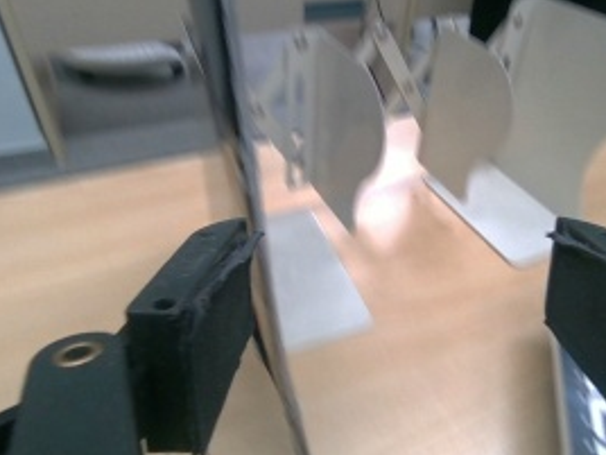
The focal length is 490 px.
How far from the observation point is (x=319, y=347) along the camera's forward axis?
0.329 m

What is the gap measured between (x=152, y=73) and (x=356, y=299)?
6.073 ft

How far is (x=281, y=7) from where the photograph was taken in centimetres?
150.5

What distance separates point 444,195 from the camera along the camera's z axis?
0.457 metres

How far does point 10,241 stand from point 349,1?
1432 millimetres

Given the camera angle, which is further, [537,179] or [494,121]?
[537,179]

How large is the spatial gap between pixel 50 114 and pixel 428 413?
1507mm

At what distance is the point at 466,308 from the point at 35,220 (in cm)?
35.2

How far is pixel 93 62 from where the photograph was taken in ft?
6.030

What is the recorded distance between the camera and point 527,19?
1.337 ft

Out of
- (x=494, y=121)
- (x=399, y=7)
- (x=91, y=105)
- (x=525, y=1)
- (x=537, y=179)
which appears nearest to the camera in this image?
(x=494, y=121)

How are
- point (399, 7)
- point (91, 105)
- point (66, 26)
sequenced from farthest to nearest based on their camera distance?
point (91, 105)
point (399, 7)
point (66, 26)

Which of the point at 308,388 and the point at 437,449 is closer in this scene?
the point at 437,449

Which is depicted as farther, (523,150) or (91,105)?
(91,105)

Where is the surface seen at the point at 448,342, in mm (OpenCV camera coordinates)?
(101, 80, 333)

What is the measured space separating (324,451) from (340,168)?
197 millimetres

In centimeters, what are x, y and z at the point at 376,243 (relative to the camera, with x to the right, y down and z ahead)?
(6.2, 1.3, 40.6)

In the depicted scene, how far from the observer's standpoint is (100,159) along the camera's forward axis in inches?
61.69

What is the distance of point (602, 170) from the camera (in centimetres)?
50.0

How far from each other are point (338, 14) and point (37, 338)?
4.899 ft

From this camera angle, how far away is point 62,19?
1.321m

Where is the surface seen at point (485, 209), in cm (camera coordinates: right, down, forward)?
(16.9, -1.7, 44.1)

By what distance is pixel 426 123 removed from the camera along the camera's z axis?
43.8 cm
